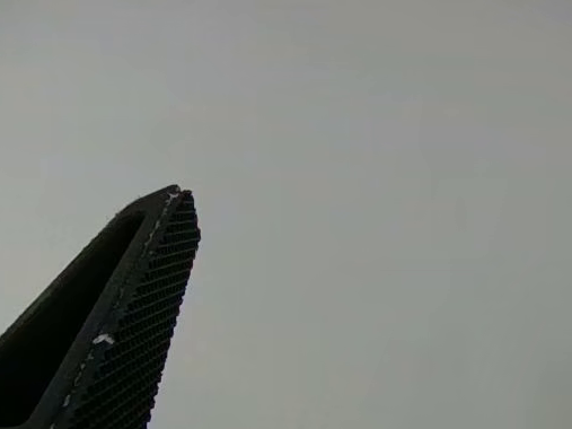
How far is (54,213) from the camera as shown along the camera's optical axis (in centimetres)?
33.0

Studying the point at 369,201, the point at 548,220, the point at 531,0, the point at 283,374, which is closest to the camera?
the point at 283,374

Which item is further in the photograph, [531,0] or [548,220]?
[531,0]

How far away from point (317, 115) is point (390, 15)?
0.105 m

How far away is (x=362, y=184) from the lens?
12.55 inches

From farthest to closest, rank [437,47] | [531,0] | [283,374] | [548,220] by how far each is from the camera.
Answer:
[531,0]
[437,47]
[548,220]
[283,374]

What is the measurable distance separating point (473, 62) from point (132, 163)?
17.9 centimetres

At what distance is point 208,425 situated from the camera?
24.2cm

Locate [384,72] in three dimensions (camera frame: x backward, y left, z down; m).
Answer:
(-0.382, -0.052, -0.074)

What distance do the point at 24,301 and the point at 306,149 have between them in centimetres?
13.3

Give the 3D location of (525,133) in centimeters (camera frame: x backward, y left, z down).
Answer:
(-33.2, -11.2, -3.8)

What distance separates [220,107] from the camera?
1.231 feet

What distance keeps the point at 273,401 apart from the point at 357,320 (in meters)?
0.043

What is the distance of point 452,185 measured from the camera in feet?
1.022

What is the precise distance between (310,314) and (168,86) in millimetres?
175

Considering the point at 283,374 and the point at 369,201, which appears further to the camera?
the point at 369,201

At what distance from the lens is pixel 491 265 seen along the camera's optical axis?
10.81 inches

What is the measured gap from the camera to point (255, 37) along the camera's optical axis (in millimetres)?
421

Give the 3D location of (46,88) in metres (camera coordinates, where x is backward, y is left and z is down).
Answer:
(-0.405, 0.121, -0.065)

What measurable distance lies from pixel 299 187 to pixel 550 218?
0.352 ft

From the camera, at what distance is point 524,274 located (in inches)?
10.61

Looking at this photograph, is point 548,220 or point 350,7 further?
point 350,7

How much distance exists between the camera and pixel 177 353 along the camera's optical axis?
0.869ft
